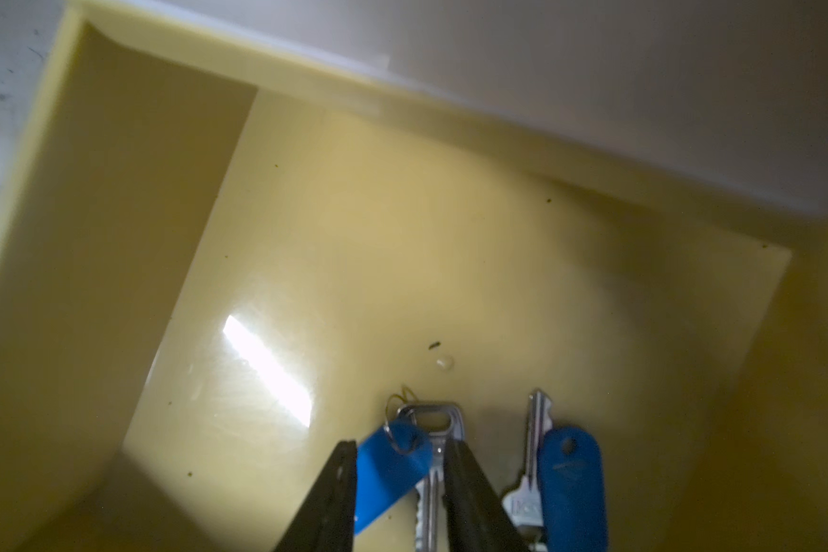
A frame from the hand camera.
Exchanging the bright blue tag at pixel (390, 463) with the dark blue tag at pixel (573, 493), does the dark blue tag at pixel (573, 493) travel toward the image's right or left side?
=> Left
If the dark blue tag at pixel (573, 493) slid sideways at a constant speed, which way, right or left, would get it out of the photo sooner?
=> Right
